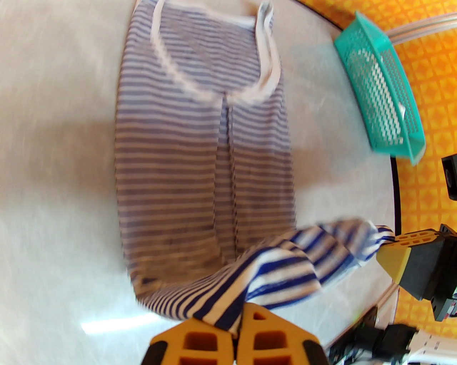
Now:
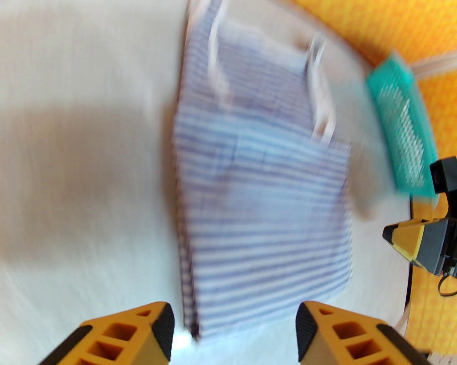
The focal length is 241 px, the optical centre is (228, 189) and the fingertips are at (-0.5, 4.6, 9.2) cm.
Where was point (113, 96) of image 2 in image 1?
[71, 69]
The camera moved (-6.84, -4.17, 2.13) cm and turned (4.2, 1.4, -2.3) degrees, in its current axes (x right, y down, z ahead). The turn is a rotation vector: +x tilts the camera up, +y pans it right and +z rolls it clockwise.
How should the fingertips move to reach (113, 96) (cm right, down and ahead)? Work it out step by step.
In image 1: (71, 69)
Lens distortion: too large to triangulate
Estimated depth: about 15.5 cm
Right of the camera: about -8.8 cm
Down from the camera: about -7.1 cm
From the fingertips = (right, down, depth) - fingertips = (-8.8, -7.1, 15.5) - (-0.5, 4.6, 9.2) = (-8.3, -11.7, 6.3) cm
Between the fingers? no
